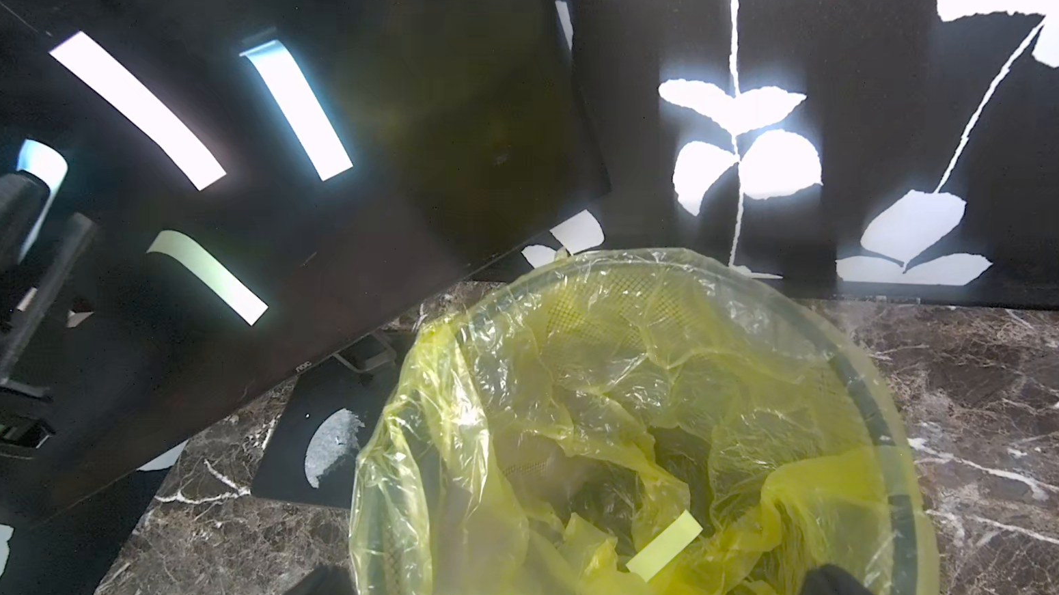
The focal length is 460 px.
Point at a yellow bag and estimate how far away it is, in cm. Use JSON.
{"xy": [633, 389], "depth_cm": 35.2}
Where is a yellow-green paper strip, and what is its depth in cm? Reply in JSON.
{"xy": [173, 243], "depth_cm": 29.0}
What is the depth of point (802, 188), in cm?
45.8
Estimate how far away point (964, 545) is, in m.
0.38
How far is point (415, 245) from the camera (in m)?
0.36
